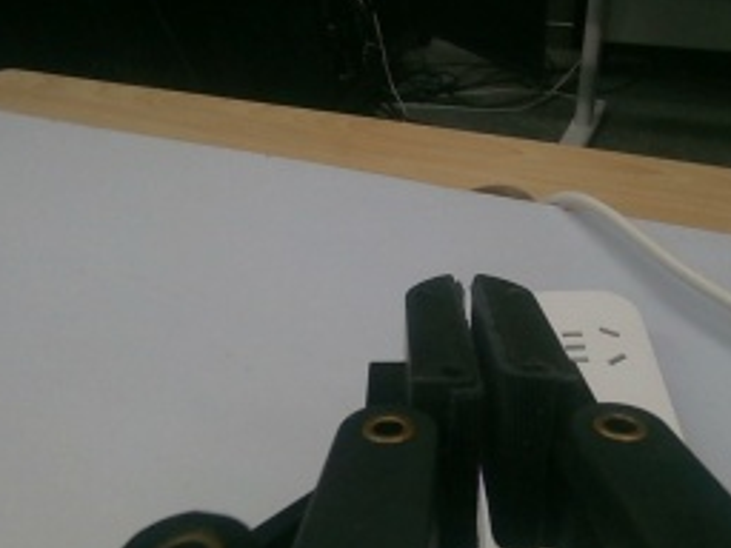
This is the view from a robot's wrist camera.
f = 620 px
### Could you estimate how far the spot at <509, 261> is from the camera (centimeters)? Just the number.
31.7

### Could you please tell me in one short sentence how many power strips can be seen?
There is one power strip in view.

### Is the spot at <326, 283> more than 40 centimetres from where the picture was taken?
No

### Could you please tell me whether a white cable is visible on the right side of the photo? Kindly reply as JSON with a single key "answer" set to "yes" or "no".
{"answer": "yes"}

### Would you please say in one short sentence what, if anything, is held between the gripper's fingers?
The gripper does not appear to be holding anything.

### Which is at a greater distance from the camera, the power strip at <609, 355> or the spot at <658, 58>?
spot at <658, 58>

